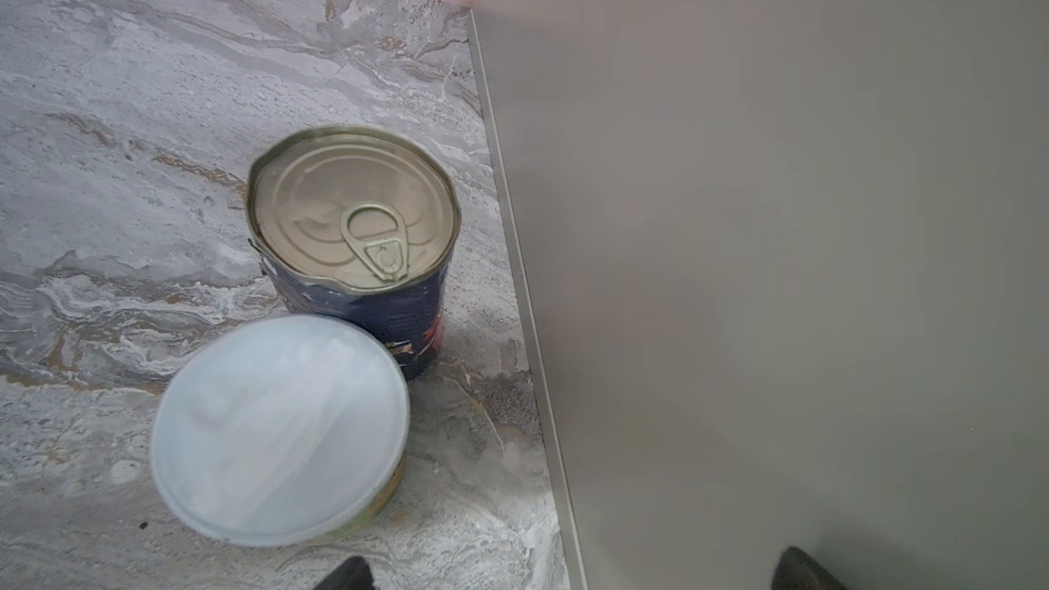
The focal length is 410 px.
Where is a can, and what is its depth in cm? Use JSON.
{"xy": [355, 217], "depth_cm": 15.7}
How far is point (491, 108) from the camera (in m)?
0.330
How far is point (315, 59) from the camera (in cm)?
31.0
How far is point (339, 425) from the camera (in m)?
0.145
